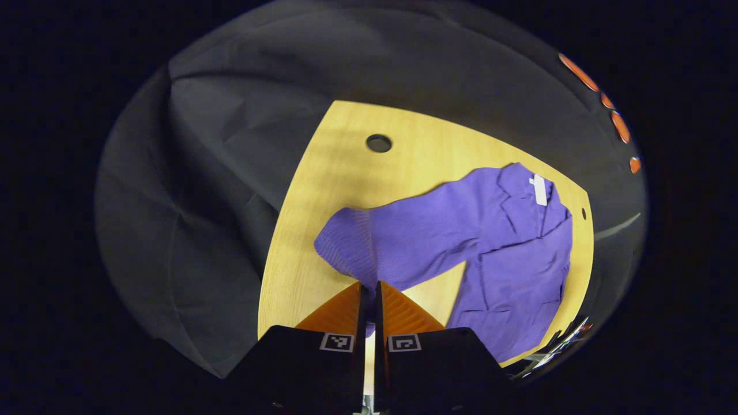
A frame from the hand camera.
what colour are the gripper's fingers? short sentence The gripper's fingers are orange.
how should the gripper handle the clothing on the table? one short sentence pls Pinch the fabric gently near an edge and lift slowly so it doesn't snag or stretch.
Report the depth value at the spot at pixel (x=320, y=196). I need it in mm. about 317 mm
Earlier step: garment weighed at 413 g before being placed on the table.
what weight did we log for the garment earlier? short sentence The garment was logged at 413 g.
How much distance separates the camera from the wooden table located at (x=346, y=172), in mm? about 335 mm
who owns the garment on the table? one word Unknown
